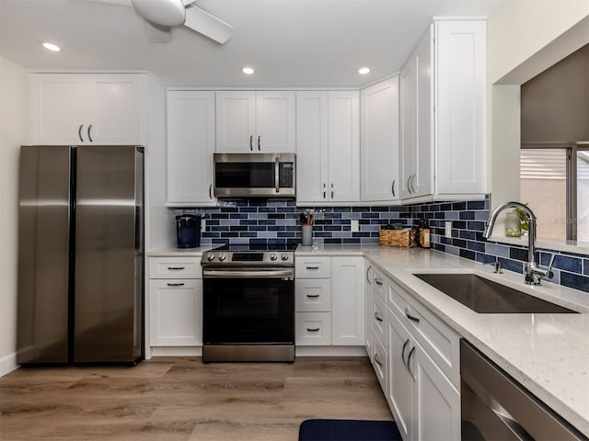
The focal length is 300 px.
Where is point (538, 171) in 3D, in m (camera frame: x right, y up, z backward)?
(2.30, 0.46, -2.84)

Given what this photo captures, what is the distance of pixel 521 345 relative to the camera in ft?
2.38

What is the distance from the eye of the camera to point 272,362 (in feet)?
7.99

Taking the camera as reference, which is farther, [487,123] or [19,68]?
[19,68]

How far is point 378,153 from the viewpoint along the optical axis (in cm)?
271

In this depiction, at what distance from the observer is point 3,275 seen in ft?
7.47

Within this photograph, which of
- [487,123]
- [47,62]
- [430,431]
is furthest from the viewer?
[47,62]

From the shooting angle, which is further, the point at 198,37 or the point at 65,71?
the point at 65,71

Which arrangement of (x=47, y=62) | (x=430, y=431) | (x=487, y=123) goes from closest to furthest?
(x=430, y=431)
(x=487, y=123)
(x=47, y=62)

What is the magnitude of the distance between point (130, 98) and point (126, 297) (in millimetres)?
1609

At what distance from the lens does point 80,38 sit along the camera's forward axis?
201 centimetres

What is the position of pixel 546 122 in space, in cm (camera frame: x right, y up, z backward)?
(208, 81, -250)

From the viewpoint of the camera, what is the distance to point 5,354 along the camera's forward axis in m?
2.28

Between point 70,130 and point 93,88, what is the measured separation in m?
0.39

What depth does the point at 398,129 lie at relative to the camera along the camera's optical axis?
101 inches

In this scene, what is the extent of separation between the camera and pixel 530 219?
128cm

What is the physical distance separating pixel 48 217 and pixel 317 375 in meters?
2.38

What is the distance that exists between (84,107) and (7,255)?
1.30 meters

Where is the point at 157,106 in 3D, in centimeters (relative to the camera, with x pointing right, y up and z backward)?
(-120, 101, -266)

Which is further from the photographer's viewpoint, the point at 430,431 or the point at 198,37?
the point at 198,37

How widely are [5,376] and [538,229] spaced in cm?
432

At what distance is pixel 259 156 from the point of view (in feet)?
8.71

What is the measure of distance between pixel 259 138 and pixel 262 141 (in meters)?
0.04
